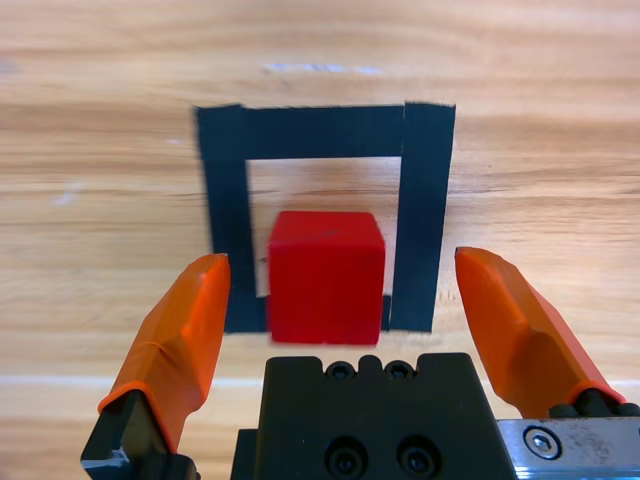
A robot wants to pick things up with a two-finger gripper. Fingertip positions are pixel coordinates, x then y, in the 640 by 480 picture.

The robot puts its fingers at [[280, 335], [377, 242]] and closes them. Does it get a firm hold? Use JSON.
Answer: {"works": false, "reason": "finger_hits_object"}

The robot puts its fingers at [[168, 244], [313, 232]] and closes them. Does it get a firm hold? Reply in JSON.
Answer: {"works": false, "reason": "finger_hits_object"}

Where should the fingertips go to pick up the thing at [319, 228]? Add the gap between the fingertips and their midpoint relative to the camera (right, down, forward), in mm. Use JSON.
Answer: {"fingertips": [[253, 263], [401, 264]], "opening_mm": 62, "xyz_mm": [3, 9, 164]}

